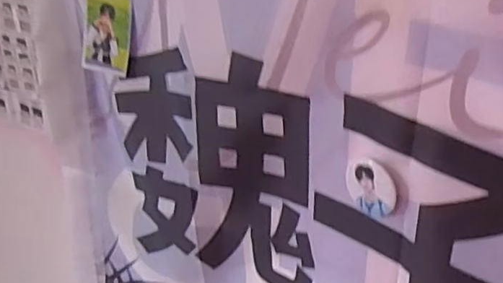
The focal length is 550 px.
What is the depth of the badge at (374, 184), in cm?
49.9
